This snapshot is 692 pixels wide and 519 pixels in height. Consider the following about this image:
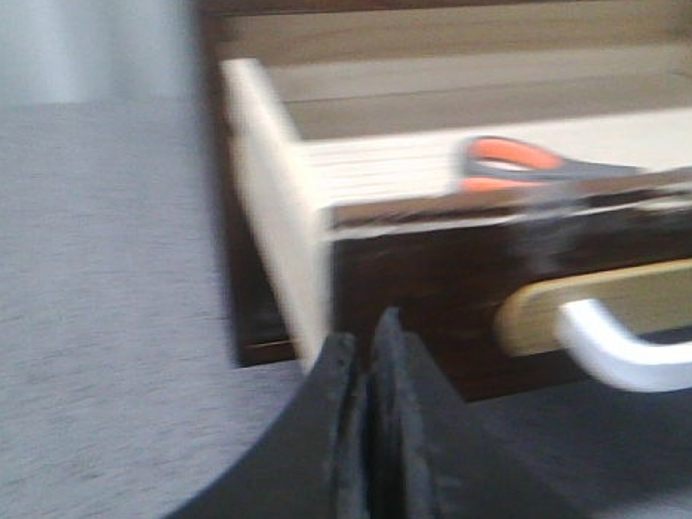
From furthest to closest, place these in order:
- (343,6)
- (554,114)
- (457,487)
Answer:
(554,114) → (343,6) → (457,487)

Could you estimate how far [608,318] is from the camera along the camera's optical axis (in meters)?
0.232

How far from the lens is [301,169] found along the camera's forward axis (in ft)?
0.805

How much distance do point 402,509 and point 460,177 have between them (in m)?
0.282

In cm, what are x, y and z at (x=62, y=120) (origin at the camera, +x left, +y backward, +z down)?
(27.7, -72.3, -13.6)

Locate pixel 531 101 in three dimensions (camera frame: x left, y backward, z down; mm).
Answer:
(-111, -427, -94)

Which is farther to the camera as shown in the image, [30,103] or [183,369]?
[30,103]

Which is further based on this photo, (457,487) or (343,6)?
(343,6)

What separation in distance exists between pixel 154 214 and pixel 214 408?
0.730 ft

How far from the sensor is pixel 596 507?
1.125ft

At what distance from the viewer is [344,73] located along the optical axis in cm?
41.1

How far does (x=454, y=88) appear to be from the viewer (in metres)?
0.436

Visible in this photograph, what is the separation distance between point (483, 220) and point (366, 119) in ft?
0.704

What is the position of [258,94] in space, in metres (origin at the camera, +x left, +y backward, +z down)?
(0.036, -0.300, -0.069)

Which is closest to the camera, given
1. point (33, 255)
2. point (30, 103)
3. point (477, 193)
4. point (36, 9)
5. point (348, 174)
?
point (477, 193)

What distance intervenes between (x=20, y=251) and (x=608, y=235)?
433 mm

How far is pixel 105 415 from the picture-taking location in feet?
1.278

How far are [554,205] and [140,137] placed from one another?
55.8cm

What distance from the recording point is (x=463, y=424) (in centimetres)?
8.4

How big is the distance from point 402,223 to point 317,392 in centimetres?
10.1

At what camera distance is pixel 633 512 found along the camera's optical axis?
1.118 feet

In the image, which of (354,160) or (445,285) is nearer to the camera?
(445,285)

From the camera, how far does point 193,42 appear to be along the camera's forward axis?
325 mm
